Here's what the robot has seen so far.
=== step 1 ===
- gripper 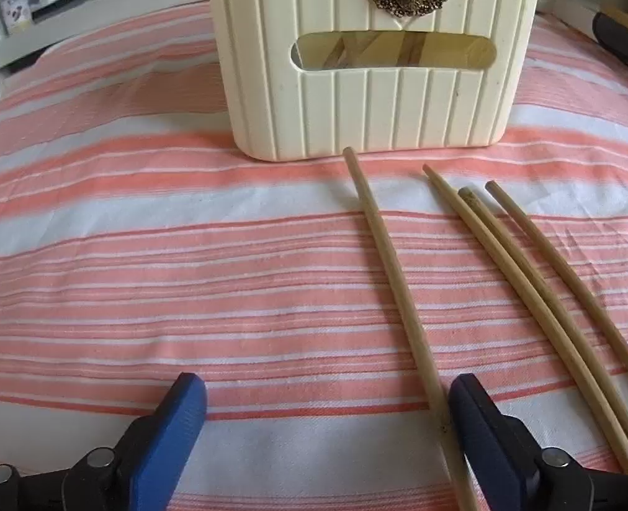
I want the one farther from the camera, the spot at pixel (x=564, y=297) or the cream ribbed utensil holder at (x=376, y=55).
The cream ribbed utensil holder at (x=376, y=55)
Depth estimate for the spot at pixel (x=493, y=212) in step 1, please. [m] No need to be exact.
0.16 meters
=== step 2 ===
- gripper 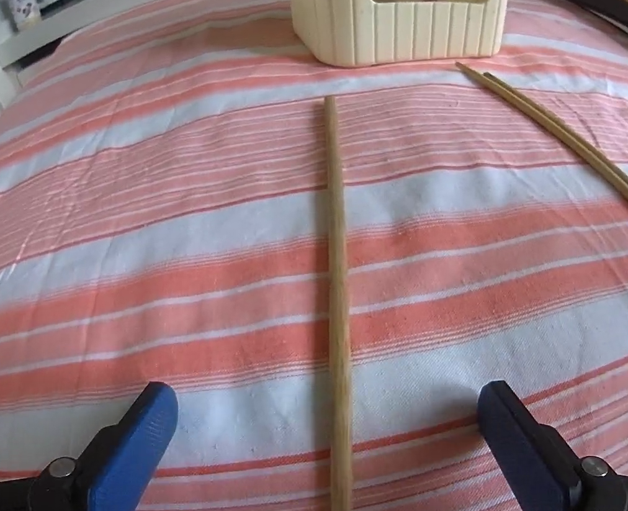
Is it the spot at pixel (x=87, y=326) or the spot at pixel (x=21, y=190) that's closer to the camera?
The spot at pixel (x=87, y=326)
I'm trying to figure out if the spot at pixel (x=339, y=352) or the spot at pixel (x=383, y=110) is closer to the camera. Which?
The spot at pixel (x=339, y=352)
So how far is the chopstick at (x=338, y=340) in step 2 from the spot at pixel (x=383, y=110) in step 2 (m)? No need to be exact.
0.14 meters
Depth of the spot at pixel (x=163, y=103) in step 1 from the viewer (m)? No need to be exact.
0.24 meters
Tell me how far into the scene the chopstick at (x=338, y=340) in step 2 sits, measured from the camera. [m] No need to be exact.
0.12 meters
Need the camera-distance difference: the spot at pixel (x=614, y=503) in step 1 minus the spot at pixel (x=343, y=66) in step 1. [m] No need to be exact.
-0.11 meters
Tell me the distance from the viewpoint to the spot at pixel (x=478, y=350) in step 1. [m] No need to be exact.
0.12 meters
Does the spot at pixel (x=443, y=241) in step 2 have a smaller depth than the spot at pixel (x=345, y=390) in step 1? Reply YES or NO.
NO
